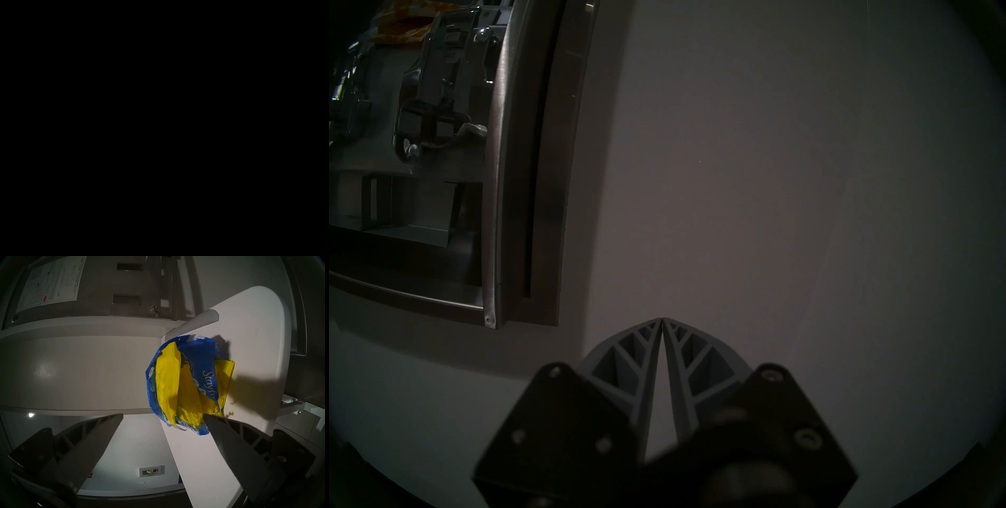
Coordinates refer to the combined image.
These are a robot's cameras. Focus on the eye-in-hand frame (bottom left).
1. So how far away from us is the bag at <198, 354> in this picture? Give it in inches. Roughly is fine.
7 inches
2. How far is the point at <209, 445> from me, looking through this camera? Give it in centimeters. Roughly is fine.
23 centimeters
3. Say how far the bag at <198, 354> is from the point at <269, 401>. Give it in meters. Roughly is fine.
0.11 meters
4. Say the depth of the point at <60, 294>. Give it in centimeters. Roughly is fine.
30 centimeters
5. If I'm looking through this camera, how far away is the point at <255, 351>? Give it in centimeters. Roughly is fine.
13 centimeters
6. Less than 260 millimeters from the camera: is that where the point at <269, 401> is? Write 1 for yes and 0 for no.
1
